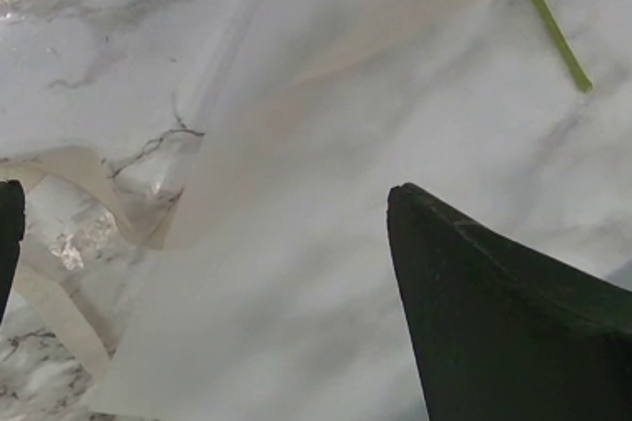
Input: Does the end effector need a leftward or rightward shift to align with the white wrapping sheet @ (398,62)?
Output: Right.
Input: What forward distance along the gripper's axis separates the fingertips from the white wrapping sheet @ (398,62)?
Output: 6.1 in.
